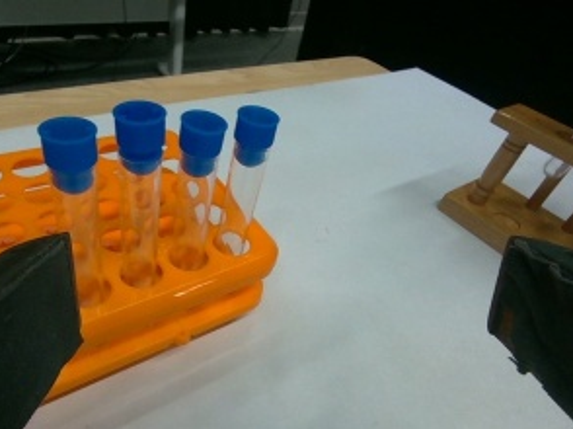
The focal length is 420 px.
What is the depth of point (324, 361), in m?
0.216
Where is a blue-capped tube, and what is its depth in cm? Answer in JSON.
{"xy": [256, 123], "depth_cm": 15.5}
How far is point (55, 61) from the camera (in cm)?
177.2
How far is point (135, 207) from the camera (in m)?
0.149
